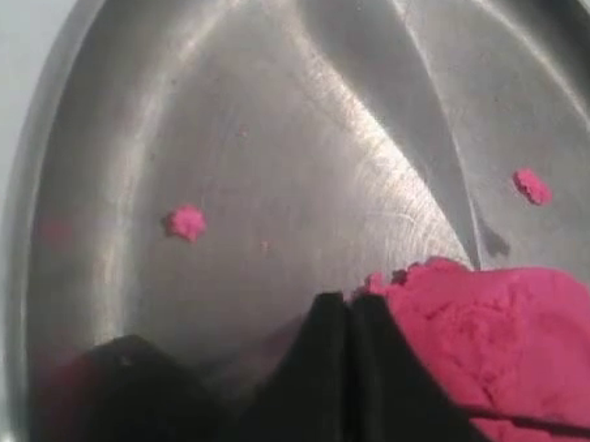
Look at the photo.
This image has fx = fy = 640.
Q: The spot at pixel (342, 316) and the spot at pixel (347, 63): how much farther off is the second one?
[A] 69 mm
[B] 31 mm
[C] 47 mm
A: [A] 69 mm
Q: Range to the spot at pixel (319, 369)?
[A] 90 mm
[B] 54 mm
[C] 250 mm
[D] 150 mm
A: [A] 90 mm
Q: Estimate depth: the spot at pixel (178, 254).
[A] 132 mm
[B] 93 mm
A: [A] 132 mm
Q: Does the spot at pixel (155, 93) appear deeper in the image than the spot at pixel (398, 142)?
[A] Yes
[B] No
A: [B] No
